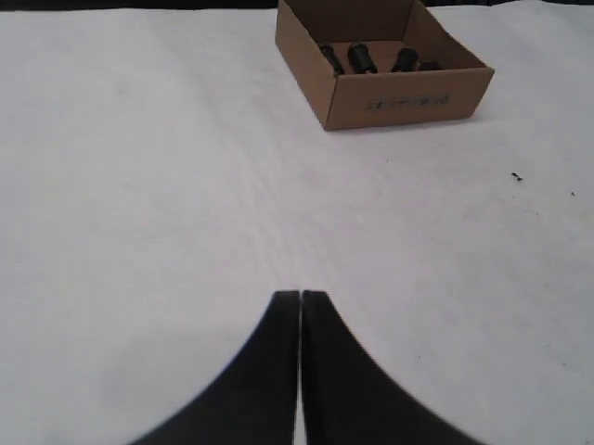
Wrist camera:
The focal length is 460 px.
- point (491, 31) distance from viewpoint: 610 mm
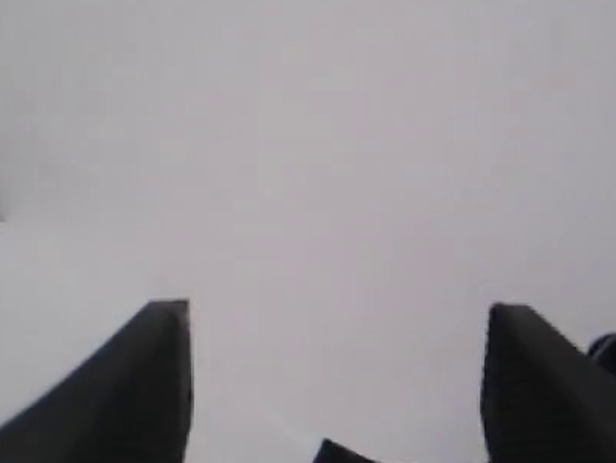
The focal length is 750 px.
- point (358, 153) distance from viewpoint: 561 mm
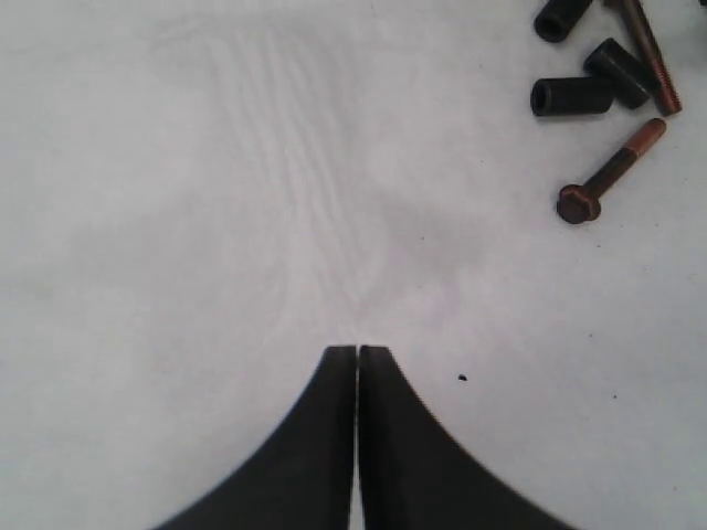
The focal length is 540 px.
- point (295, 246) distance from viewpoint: 244 mm
